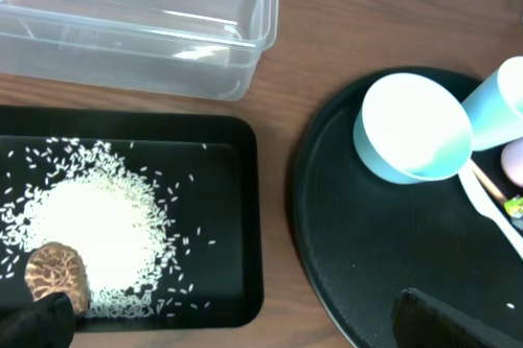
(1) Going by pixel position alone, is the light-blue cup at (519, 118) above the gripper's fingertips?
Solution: yes
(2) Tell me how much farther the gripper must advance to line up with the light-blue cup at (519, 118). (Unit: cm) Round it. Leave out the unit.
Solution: 24
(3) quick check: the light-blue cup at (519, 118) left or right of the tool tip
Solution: right
